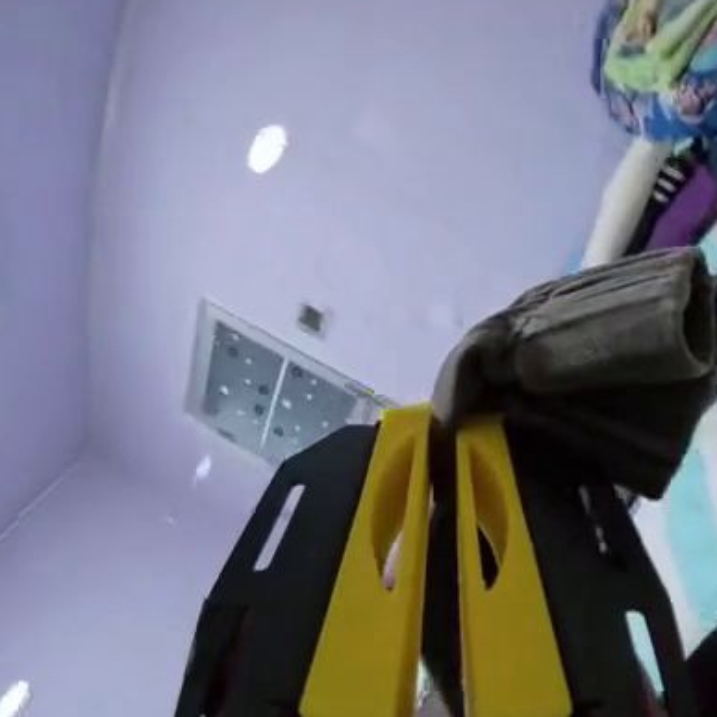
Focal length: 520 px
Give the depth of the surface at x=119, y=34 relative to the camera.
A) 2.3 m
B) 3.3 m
A
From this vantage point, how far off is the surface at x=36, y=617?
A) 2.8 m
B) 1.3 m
A
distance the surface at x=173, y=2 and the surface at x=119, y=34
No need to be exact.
0.3 m.
